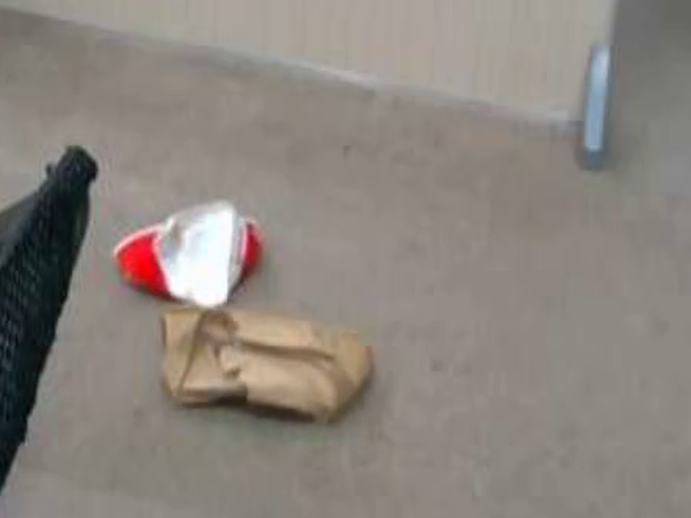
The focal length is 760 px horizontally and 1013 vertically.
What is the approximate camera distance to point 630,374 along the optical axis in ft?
2.678

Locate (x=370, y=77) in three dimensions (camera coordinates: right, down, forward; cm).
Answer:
(4.4, -23.8, 133.2)

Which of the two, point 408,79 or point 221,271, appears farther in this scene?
point 408,79

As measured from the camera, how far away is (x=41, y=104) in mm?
1154

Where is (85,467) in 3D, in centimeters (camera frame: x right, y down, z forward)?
(-21.7, 13.0, 65.5)

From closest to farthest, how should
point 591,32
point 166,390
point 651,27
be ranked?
point 166,390 < point 591,32 < point 651,27

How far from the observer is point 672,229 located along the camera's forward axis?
1.068m

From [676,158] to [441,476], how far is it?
0.773m

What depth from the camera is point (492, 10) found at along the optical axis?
1.258m

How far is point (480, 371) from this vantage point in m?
0.798

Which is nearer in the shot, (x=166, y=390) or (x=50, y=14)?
(x=166, y=390)

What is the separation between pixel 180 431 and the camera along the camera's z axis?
695 millimetres

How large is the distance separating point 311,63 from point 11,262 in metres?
1.268

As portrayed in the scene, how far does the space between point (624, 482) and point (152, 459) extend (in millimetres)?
419

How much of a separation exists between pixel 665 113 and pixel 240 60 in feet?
2.540

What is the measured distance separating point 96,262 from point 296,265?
227mm

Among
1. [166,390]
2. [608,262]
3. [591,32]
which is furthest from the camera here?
[591,32]

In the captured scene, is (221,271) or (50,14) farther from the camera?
(50,14)

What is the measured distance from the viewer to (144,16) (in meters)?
1.361

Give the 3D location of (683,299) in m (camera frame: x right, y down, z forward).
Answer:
(0.413, 0.037, 0.932)

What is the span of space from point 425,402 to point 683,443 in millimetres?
252

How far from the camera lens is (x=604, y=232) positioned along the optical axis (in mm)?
1040

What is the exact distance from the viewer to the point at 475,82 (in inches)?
51.30
